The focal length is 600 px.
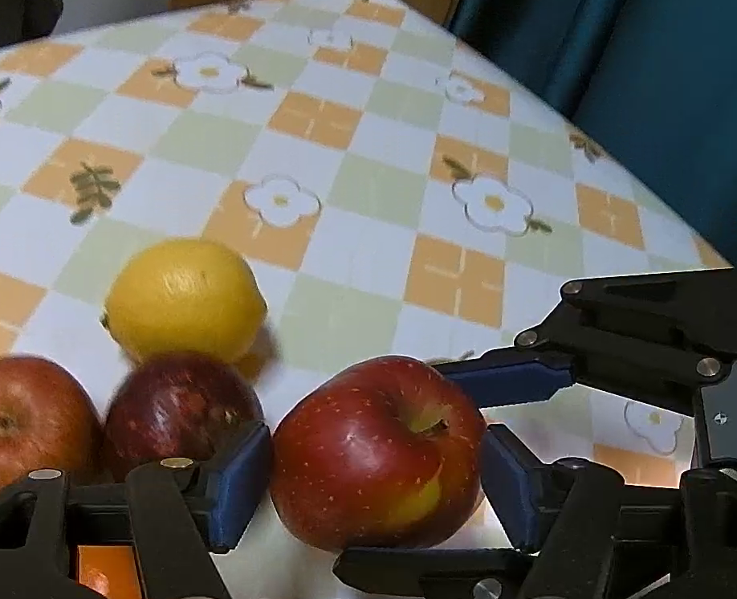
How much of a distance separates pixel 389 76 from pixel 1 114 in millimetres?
290

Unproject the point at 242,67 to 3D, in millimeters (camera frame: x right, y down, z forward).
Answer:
(-92, -170, 411)

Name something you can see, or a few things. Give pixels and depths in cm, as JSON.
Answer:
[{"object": "dark purple fruit", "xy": [181, 417], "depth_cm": 17.9}, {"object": "paler apple", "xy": [16, 429], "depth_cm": 16.1}, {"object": "lemon", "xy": [185, 301], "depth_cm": 21.2}, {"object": "orange fruit", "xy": [108, 578], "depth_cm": 16.0}, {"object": "red apple", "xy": [377, 458], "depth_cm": 14.7}]

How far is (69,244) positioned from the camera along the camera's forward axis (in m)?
0.274

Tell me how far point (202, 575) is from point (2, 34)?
3.491ft

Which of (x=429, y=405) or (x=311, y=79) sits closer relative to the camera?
(x=429, y=405)

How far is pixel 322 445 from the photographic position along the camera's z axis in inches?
5.95

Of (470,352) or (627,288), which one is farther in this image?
(470,352)

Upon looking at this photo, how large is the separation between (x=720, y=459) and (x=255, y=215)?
0.255m

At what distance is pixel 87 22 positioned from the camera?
1.071 metres

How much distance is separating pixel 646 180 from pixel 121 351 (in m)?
0.451

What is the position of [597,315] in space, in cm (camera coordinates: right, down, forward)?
(7.9, 0.6, 19.8)

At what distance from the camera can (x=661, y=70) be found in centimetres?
45.2

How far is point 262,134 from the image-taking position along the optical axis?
365 mm

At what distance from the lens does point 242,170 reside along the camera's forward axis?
339 mm

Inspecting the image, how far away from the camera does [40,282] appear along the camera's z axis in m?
0.255

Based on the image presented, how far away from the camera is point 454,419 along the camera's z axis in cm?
16.2
